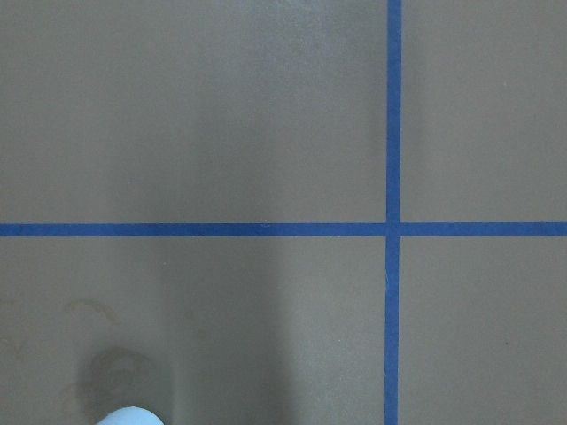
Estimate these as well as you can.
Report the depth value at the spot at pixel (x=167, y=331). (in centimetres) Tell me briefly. The spot at pixel (x=167, y=331) has a depth from the camera of 31.2 centimetres.
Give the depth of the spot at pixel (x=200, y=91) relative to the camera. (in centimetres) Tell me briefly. In this image, the depth of the spot at pixel (x=200, y=91) is roughly 30.1 centimetres.
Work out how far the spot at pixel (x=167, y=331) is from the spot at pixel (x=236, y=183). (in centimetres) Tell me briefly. Going straight from the spot at pixel (x=167, y=331) to the spot at pixel (x=236, y=183) covers 12.5 centimetres.
